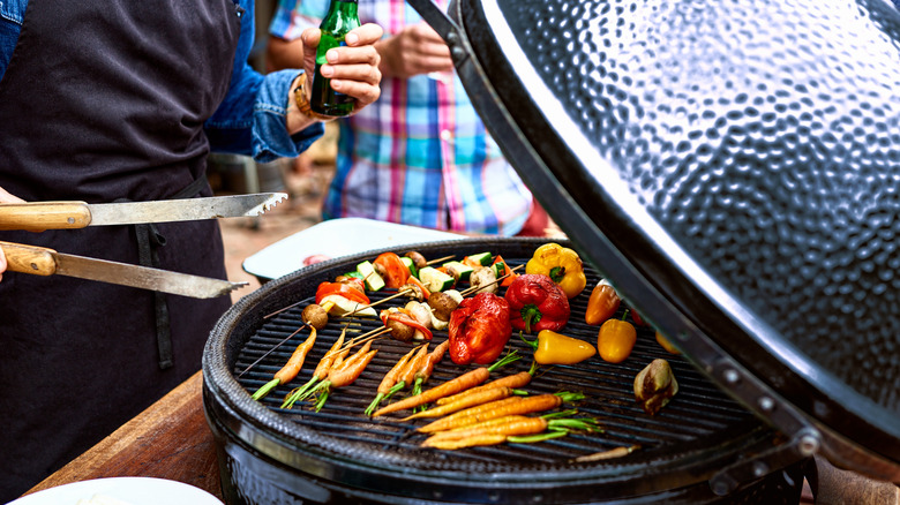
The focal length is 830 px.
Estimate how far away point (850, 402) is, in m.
0.59
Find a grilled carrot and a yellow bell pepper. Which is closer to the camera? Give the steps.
Grilled carrot: pixel (508, 431), depth ≈ 74.5 cm
Yellow bell pepper: pixel (559, 348), depth ≈ 87.3 cm
Comparison: 74.5 < 87.3
Answer: grilled carrot
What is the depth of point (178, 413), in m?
0.92
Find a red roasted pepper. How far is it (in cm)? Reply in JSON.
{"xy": [479, 329], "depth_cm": 87.7}
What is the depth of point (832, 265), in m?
0.59
